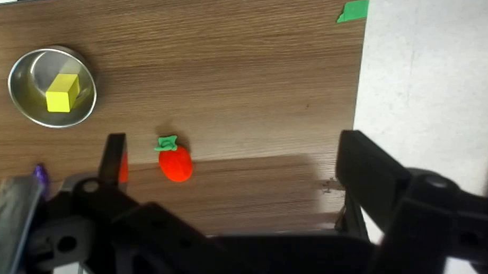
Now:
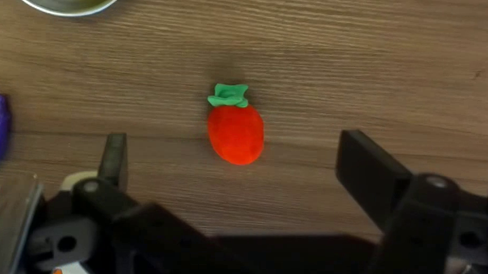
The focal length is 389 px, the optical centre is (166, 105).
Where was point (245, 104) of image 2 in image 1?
[175, 148]
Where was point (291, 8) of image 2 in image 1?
[189, 91]
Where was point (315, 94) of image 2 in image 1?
[217, 132]
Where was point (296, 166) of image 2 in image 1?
[220, 172]
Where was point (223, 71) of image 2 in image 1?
[161, 129]
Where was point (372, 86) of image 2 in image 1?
[249, 122]
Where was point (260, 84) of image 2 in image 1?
[184, 132]
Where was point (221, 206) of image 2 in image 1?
[182, 201]
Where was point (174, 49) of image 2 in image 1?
[130, 123]
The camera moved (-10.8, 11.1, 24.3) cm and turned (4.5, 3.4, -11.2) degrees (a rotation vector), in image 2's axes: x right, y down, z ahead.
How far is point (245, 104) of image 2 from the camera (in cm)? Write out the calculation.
Match in image 1: (175, 148)
Lens distortion: small
Corrected for the turn = (175, 148) rotated by (-4.5, -3.4, 11.2) degrees = (140, 178)
Disparity in x = 140 - 245 = -105 px
Pixels from centre = 140 - 166 = -26 px
Depth = (focal length · move right - pixels from centre · move ahead) / disparity = (389 · (-10.8) - (-26) · 24.3) / (-105) = (-4201.2 - (-631.8)) / (-105) = -3569.4 / (-105) = 34.0 cm
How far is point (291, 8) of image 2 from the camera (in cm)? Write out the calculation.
Match in image 1: (189, 91)
Lens distortion: small
Corrected for the turn = (189, 91) rotated by (-4.5, -3.4, 11.2) degrees = (165, 124)
Disparity in x = 165 - 291 = -126 px
Pixels from centre = 165 - 166 = -1 px
Depth = (focal length · move right - pixels from centre · move ahead) / disparity = (389 · (-10.8) - (-1) · 24.3) / (-126) = (-4201.2 - (-24.3)) / (-126) = -4176.9 / (-126) = 33.1 cm
